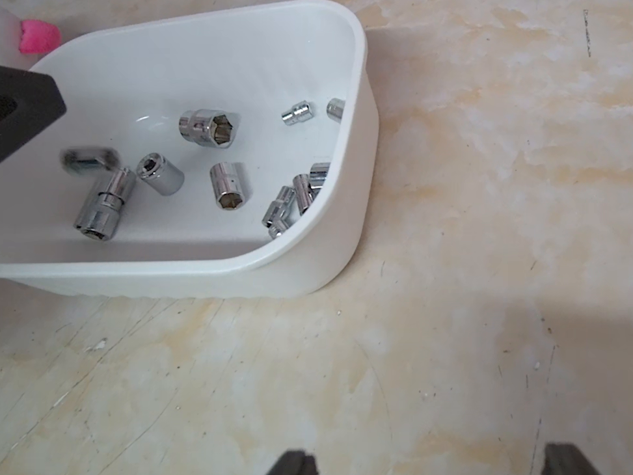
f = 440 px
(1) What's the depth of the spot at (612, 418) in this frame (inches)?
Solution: approx. 6.5 in
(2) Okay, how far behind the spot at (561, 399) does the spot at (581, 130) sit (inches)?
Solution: approx. 2.1 in
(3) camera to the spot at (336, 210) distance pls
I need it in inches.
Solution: approx. 8.6 in
